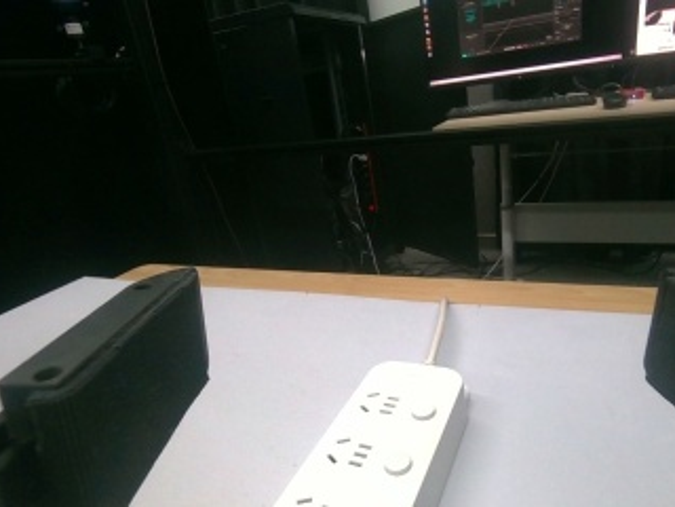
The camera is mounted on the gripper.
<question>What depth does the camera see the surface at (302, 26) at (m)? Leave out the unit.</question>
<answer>1.811</answer>
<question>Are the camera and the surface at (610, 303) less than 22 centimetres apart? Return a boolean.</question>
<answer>False</answer>
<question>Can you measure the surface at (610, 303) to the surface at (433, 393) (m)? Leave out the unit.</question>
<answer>0.265</answer>
